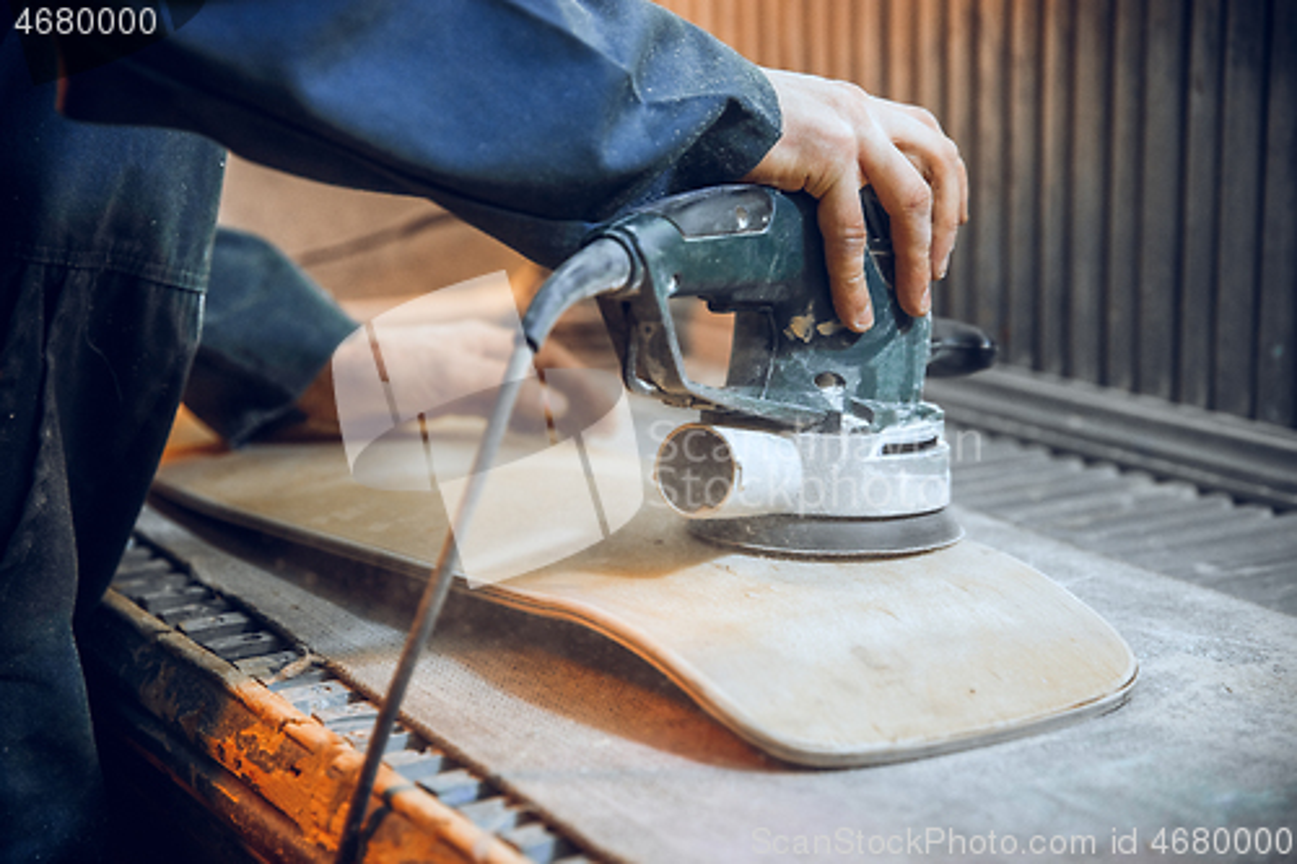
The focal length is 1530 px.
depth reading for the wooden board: 0.799 m
